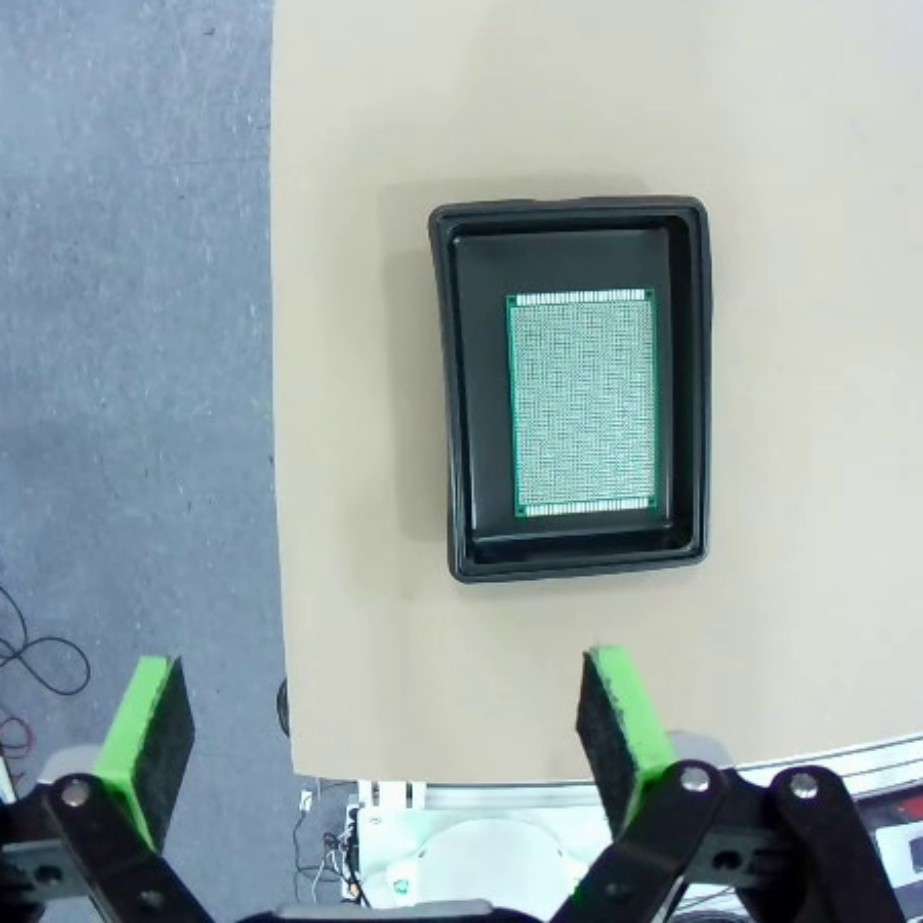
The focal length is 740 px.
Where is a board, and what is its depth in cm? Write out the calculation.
Position in the image: (583, 403)
Edge pixels: (580, 292), (590, 512)
Size in pixels = sqrt((590 - 580)**2 + (512 - 292)**2) = 220 px
Physical size ~ 11.9 cm
Depth = focal length * physical size / size in pixels = 740 * 11.9 / 220 = 40.0 cm
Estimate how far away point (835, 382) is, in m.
0.371
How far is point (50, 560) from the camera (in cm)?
140.2
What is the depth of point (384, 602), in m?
0.414
